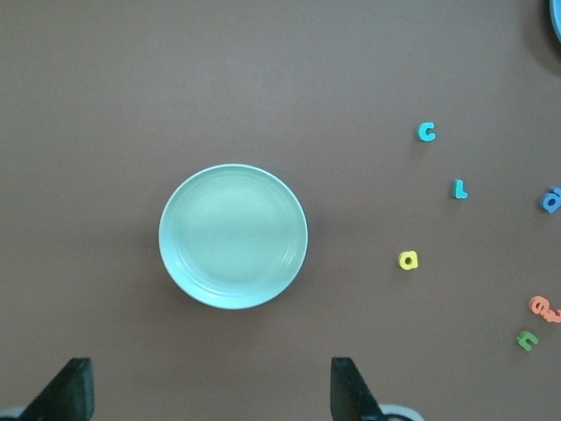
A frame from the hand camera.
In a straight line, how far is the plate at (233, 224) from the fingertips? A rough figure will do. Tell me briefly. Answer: Distance is 391 mm.
